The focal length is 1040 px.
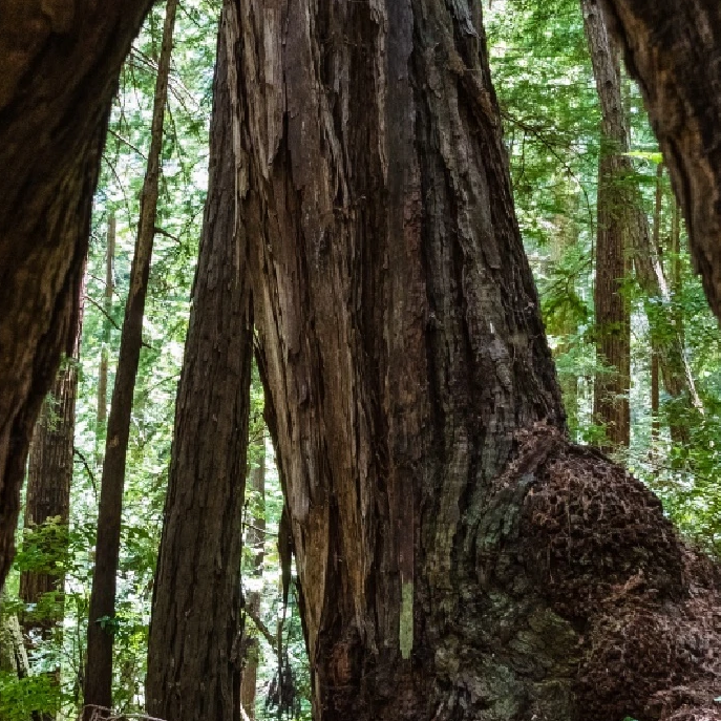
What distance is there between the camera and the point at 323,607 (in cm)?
445

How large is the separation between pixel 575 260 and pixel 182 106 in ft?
19.4

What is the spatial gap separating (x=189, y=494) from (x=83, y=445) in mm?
15255

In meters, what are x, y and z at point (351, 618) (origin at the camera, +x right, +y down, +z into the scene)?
(-0.04, 1.05, 4.33)

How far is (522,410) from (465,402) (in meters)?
0.25

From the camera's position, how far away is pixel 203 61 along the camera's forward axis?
40.3 ft

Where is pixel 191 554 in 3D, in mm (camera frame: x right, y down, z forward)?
(-1138, 1309, 7201)

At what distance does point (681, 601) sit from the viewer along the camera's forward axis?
13.9 ft

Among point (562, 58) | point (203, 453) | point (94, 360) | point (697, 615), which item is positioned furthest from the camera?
point (94, 360)

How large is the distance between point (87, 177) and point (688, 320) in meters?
7.80

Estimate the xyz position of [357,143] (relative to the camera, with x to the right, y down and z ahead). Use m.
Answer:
(-0.01, -0.97, 4.60)

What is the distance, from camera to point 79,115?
148 cm

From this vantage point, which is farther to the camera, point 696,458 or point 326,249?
point 696,458

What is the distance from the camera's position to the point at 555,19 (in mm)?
13993

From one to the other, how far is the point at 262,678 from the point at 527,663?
17.4 meters

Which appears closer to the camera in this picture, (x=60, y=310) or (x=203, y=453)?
(x=60, y=310)

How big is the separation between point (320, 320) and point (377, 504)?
83cm

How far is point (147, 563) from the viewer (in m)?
10.2

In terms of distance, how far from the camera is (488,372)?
175 inches

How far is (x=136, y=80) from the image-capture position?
408 inches

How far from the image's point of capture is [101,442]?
18272mm

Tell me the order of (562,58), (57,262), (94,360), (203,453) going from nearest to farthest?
(57,262) → (203,453) → (562,58) → (94,360)

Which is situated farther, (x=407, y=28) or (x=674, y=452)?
(x=674, y=452)
